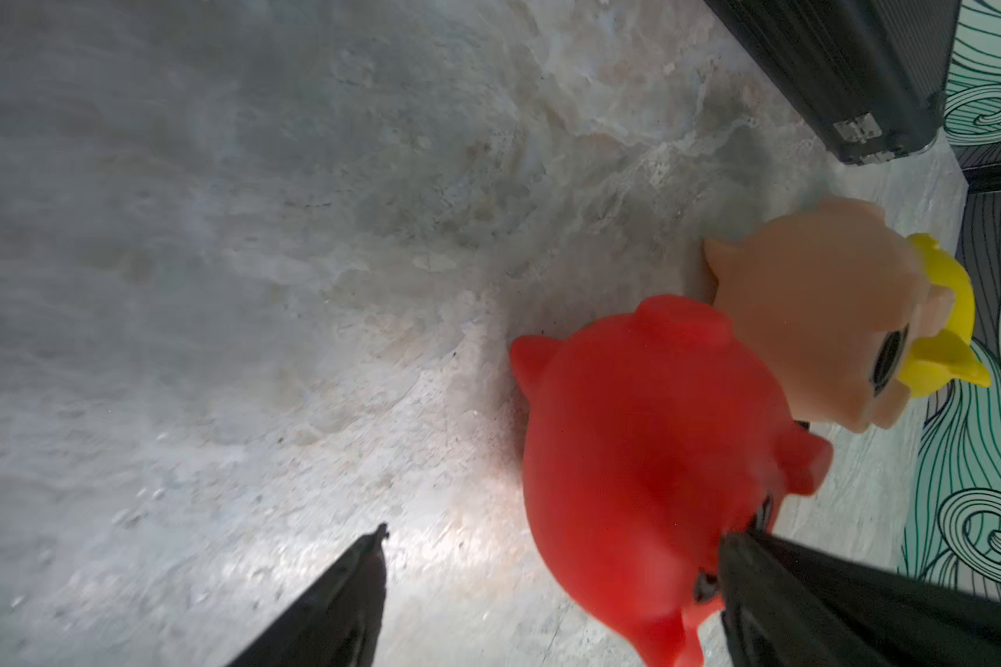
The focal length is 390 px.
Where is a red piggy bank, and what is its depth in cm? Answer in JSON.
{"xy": [669, 447], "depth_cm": 12.1}
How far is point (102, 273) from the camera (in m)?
0.116
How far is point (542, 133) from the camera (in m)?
0.189
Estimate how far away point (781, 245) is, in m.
0.214
